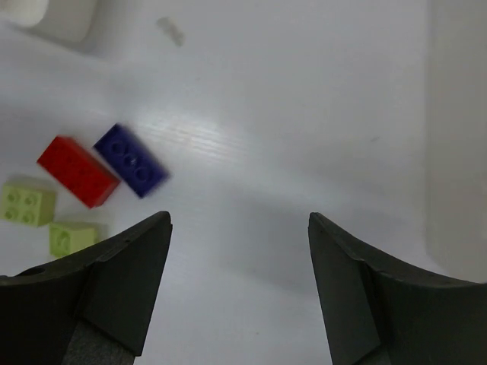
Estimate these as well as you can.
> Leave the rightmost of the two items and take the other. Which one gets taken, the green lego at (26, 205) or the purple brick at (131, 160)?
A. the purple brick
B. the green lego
B
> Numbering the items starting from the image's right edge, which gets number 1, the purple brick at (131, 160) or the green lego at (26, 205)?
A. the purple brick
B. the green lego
A
